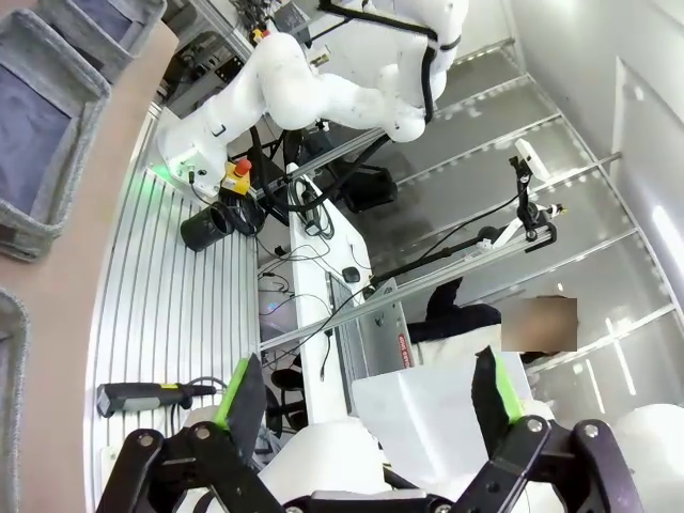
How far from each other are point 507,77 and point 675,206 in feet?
6.926

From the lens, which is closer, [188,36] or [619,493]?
[619,493]

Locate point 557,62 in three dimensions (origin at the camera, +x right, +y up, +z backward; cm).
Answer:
(172.0, 163.1, -252.4)

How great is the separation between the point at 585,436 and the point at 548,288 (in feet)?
9.001

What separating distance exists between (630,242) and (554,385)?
46.52 inches

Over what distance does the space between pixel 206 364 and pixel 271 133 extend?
1816 millimetres

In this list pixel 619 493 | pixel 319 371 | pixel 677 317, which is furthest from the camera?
pixel 677 317

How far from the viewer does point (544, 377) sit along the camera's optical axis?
7.448 ft

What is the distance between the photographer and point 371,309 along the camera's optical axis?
854 mm

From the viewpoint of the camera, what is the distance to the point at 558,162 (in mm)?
2716

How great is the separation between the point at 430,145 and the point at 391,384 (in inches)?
114.22

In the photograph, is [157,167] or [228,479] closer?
[228,479]

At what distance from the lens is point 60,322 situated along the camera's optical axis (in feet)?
1.171

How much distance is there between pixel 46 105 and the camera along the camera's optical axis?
15.62 inches

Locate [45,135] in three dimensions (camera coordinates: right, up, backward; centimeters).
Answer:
(-40.9, 17.4, -39.2)

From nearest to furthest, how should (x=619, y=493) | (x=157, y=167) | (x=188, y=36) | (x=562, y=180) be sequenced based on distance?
1. (x=619, y=493)
2. (x=157, y=167)
3. (x=188, y=36)
4. (x=562, y=180)

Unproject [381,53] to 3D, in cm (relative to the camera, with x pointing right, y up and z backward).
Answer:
(34.7, 206.2, -343.5)

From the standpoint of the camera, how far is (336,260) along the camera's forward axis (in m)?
1.318

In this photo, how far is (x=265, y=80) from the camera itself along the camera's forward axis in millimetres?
720

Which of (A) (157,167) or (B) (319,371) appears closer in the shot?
(A) (157,167)

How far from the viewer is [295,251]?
107.4 centimetres

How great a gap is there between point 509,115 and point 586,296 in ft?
5.583

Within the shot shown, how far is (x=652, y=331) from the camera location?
2.015 metres
